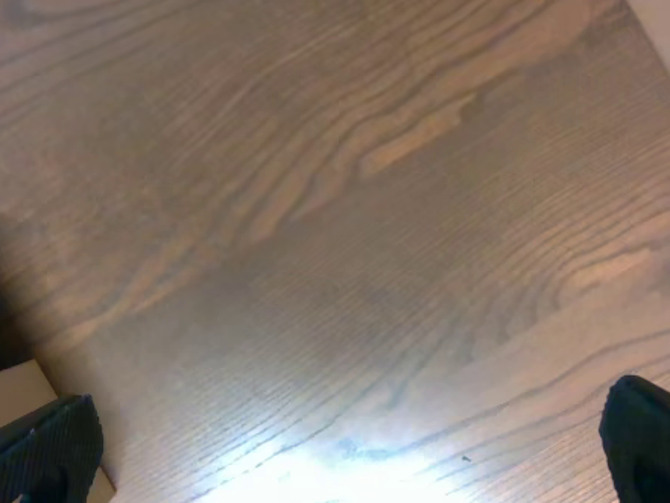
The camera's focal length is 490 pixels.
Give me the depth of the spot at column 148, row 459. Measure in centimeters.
Approximately 41 cm.
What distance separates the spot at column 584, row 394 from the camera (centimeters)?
Approximately 42 cm.
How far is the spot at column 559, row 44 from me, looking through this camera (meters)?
Approximately 0.42 m.
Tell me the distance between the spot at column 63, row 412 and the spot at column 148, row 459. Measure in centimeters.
Approximately 38 cm.
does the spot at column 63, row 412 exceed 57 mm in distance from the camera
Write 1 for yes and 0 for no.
1
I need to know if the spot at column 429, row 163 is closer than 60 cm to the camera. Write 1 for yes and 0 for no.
1
